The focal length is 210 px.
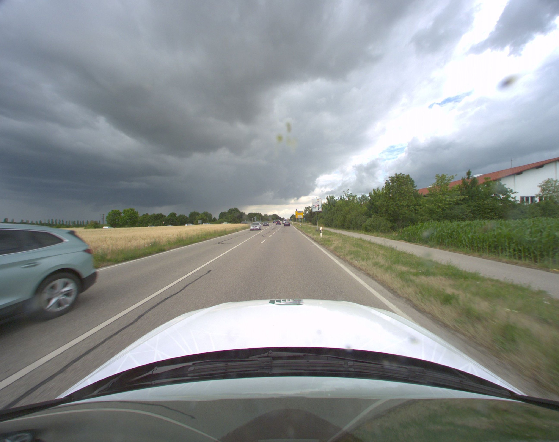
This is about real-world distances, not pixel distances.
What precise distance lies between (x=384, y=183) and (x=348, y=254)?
63.4 feet

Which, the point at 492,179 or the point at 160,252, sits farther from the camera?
the point at 492,179

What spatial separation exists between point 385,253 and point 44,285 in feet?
29.7

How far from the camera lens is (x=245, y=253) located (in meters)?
10.1

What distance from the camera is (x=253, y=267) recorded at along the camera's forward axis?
22.9 ft

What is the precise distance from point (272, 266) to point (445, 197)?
25.7 meters

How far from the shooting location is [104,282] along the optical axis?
4529mm

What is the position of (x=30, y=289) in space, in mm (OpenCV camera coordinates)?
(-3844, 1054, 3185)

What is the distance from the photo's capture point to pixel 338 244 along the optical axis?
38.0 ft

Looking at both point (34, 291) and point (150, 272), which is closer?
point (34, 291)

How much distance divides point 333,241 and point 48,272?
11789mm

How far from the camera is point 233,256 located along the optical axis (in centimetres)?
922

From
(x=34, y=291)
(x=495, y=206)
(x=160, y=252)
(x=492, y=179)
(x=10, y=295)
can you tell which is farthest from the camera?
(x=492, y=179)

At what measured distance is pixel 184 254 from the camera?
10.5 meters

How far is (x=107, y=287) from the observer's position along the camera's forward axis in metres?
4.57

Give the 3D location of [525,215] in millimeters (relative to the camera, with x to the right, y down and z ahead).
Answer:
(25570, -481, 22100)

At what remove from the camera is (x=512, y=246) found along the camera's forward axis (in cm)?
836

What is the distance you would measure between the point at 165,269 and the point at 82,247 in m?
3.17

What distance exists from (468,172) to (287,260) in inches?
1119

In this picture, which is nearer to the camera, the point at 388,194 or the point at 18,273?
the point at 18,273

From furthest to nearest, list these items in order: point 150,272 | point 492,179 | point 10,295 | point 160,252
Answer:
point 492,179 → point 160,252 → point 150,272 → point 10,295

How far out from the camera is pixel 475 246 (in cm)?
1064

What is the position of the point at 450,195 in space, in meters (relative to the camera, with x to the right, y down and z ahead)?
(18.98, -2.75, 23.82)
